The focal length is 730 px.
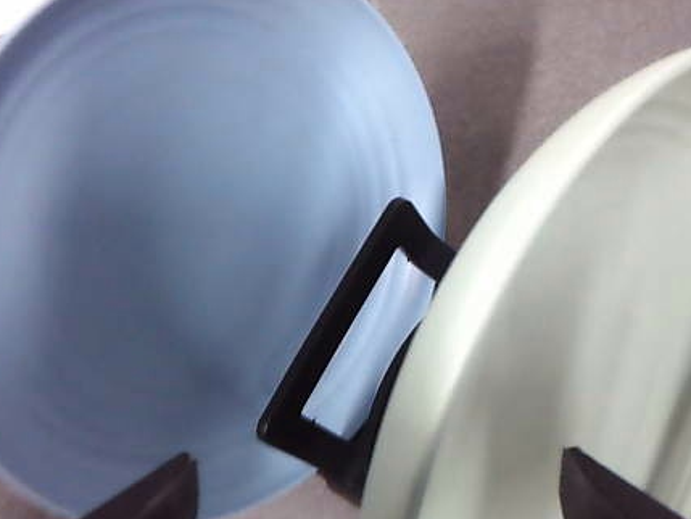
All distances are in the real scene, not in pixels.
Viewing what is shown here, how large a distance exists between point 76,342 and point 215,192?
7.1 centimetres

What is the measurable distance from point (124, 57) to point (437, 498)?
168mm

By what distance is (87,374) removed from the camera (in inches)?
9.61

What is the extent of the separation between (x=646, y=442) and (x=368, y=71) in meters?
0.166

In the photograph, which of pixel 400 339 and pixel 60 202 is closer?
pixel 60 202

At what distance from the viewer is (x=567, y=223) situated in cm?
15.5

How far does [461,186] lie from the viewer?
0.362 meters

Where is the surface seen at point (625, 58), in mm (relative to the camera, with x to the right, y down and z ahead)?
(136, -97, 357)

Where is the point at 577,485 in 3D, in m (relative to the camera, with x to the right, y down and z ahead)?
(0.036, 0.035, 0.111)

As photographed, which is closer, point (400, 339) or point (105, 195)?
point (105, 195)

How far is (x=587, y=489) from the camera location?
0.107 meters

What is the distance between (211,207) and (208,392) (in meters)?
0.072

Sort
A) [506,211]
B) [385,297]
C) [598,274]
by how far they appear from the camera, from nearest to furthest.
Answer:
[506,211] → [598,274] → [385,297]

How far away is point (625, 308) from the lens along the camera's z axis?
0.625 feet

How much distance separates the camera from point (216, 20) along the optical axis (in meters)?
0.247

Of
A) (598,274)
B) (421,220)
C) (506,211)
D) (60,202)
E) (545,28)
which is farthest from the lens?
(545,28)

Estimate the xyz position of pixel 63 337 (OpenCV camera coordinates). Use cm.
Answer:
(-9.0, 2.5, 23.6)

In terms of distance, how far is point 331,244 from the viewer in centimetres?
30.3

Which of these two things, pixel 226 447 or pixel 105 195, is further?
pixel 226 447

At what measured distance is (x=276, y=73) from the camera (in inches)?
10.62

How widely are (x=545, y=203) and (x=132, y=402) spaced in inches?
7.27

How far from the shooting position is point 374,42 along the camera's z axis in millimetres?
276

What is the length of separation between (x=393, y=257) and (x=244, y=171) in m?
0.072
